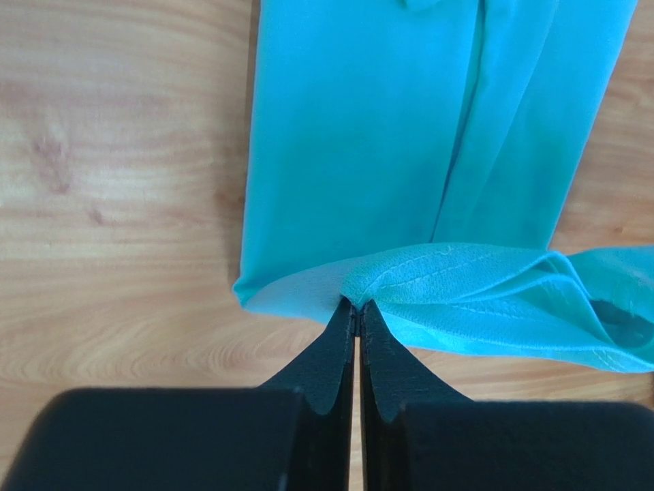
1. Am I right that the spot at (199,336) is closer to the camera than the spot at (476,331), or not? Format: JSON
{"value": false}
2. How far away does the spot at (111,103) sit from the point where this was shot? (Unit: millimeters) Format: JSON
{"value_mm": 205}
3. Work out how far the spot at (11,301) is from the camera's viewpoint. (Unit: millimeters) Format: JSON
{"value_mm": 231}
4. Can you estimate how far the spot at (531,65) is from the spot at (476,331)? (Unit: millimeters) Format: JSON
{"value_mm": 171}
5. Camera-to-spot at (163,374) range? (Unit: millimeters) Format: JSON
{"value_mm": 271}
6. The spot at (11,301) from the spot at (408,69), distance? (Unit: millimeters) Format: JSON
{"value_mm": 232}
